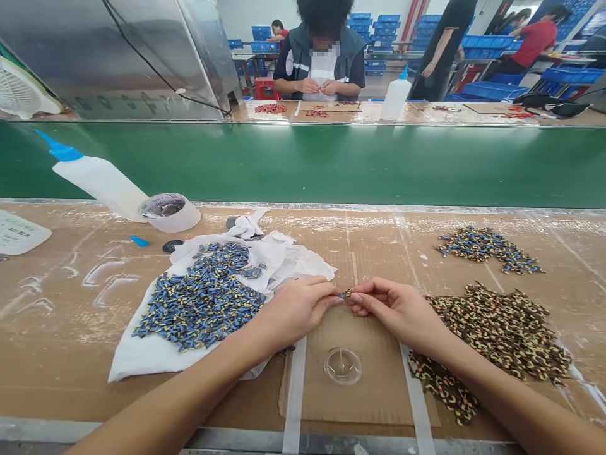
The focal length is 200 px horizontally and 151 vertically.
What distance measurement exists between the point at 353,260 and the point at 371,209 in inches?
6.68

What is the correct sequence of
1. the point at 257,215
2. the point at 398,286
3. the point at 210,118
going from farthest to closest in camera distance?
the point at 210,118, the point at 257,215, the point at 398,286

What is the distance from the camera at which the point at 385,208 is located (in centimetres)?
42.8

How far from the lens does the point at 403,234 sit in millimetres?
371

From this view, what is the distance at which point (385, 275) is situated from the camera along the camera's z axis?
31.5 centimetres

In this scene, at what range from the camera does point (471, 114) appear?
842 millimetres

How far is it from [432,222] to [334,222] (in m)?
0.197

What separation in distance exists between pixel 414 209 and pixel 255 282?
1.226ft

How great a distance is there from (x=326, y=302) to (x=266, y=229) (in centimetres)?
20.9

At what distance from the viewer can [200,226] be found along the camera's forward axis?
407 millimetres

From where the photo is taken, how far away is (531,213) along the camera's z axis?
0.406 meters

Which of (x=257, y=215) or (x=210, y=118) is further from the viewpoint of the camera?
(x=210, y=118)

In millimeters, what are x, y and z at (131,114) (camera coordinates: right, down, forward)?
(-685, -599, 830)

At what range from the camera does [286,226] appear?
1.294ft

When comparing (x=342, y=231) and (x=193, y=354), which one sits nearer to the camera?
(x=193, y=354)

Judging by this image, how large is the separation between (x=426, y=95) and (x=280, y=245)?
2.811 metres

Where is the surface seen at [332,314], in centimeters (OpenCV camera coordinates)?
(4.1, 15.8, 27.5)

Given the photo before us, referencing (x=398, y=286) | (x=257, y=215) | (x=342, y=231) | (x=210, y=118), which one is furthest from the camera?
(x=210, y=118)

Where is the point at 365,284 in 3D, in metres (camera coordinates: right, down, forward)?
(0.084, 0.100, 0.263)

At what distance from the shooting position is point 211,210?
1.437 ft

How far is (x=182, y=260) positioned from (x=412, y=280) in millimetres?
372

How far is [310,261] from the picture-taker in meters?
0.326
